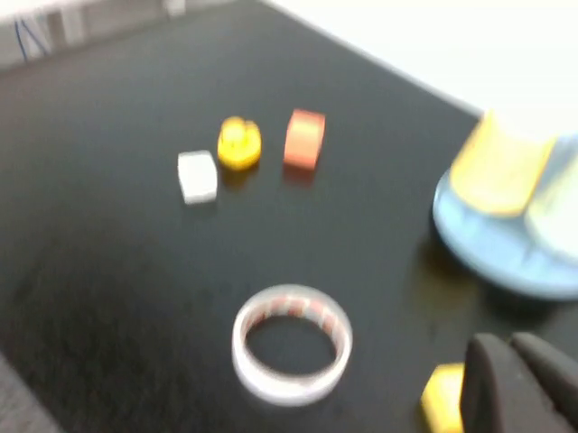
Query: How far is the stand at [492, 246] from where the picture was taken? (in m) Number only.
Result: 0.502
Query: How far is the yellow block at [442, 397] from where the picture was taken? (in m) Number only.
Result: 0.370
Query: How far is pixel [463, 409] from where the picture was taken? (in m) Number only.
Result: 0.115
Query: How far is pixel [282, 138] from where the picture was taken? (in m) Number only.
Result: 0.588
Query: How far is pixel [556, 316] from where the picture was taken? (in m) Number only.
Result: 0.459
